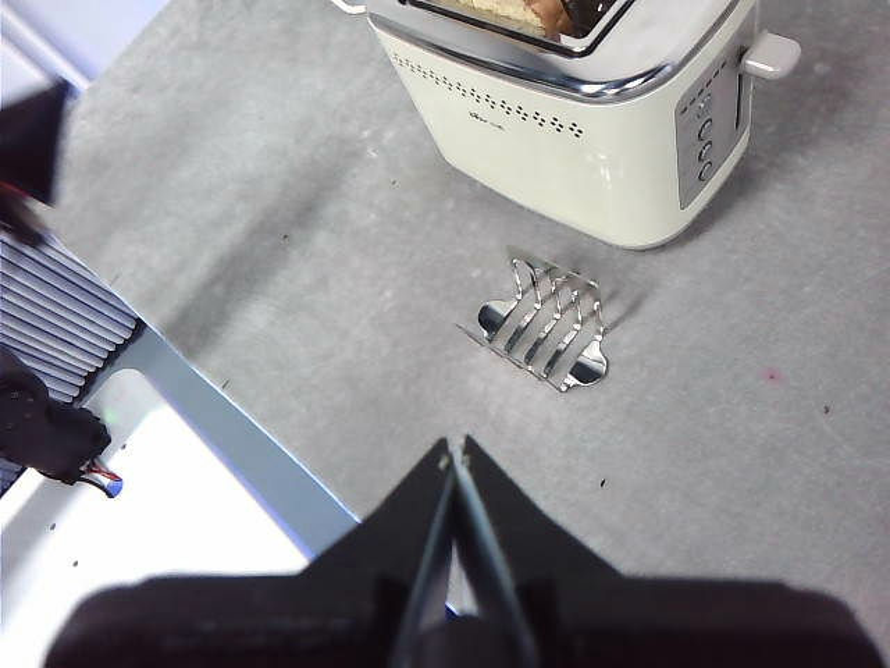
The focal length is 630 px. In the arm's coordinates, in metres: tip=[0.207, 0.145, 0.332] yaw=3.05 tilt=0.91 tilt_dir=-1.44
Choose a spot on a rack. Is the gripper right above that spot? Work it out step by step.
Rack: at (545, 324)
Going straight down, the gripper lands at: (597, 622)
Gap right in the picture ≈ -0.016 m
Gap up in the picture ≈ 0.209 m
Picture right, in the arm's axes = (cos(yaw), sin(yaw)) = (cos(3.05), sin(3.05)) = (-0.996, 0.091)
Picture up, in the arm's axes = (-sin(yaw), cos(yaw)) = (-0.091, -0.996)
Move = gap right × picture right + gap up × picture up = -0.016 × (-0.996, 0.091) + 0.209 × (-0.091, -0.996) = (-0.003, -0.210) m
Target = tip + move = (0.207, 0.145) + (-0.003, -0.210) = (0.204, -0.065) m
Distance to move = √((-0.003)² + (-0.210)²) = 0.210 m
Lined up (within 0.02 m)? 0.210 ≥ 0.02, so no
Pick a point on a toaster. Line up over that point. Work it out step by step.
Toaster: at (570, 105)
Going straight down, the gripper lands at: (597, 622)
Gap right in the picture ≈ 0.026 m (measured parallel to the ground, though from here the point appears left of the landing spot)
Gap up in the picture ≈ 0.249 m
Picture right, in the arm's axes = (cos(yaw), sin(yaw)) = (cos(3.05), sin(3.05)) = (-0.996, 0.091)
Picture up, in the arm's axes = (-sin(yaw), cos(yaw)) = (-0.091, -0.996)
Move = gap right × picture right + gap up × picture up = 0.026 × (-0.996, 0.091) + 0.249 × (-0.091, -0.996) = (-0.049, -0.246) m
Target = tip + move = (0.207, 0.145) + (-0.049, -0.246) = (0.158, -0.101) m
Distance to move = √((-0.049)² + (-0.246)²) = 0.251 m
Already lined up (within 0.02 m)? 0.251 ≥ 0.02, so no
